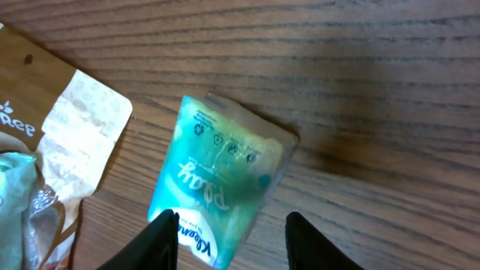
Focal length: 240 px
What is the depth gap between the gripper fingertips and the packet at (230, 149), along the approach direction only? 1.4 cm.
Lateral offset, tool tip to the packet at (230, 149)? 0.3 cm left.
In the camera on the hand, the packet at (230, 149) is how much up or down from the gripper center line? 2.5 cm up.
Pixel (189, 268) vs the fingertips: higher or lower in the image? Lower.
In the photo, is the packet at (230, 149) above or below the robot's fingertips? Above.
